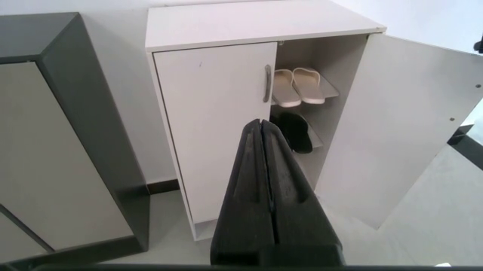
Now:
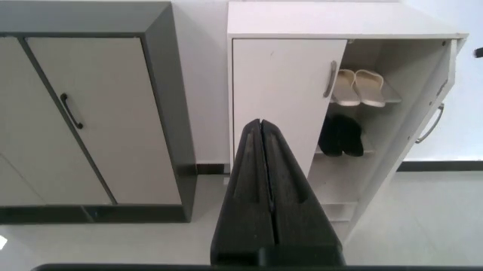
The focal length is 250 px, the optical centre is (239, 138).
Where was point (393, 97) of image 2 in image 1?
[331, 92]
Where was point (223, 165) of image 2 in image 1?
[176, 181]
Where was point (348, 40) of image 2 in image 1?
[278, 42]
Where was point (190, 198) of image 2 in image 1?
[143, 223]
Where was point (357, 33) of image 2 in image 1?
[286, 35]
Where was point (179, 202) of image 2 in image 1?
[130, 233]
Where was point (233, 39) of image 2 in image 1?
[153, 53]
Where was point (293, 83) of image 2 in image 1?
[229, 91]
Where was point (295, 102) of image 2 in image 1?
[235, 111]
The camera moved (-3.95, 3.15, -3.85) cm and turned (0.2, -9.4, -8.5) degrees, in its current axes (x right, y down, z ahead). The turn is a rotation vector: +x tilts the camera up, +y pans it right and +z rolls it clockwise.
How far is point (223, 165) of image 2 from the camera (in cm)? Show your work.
Same point in image 1: (176, 181)
Lens distortion: small
Without the rotation = (176, 181) rotated by (-0.2, 9.4, 8.5) degrees = (213, 174)
Parallax in x = 213 - 223 = -10 px
Pixels from centre = 213 - 239 = -26 px
Depth = (focal length * move right - pixels from centre * move ahead) / parallax = (250 * (-3.95) - (-26) * (-3.85)) / (-10) = (-987.5 - 100.1) / (-10) = -1087.6 / (-10) = 108.8 cm
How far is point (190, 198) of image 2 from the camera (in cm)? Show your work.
Same point in image 1: (143, 223)
Lens distortion: small
Without the rotation = (143, 223) rotated by (-0.2, 9.4, 8.5) degrees = (177, 208)
Parallax in x = 177 - 190 = -13 px
Pixels from centre = 177 - 239 = -62 px
Depth = (focal length * move right - pixels from centre * move ahead) / parallax = (250 * (-3.95) - (-62) * (-3.85)) / (-13) = (-987.5 - 238.7) / (-13) = -1226.2 / (-13) = 94.3 cm
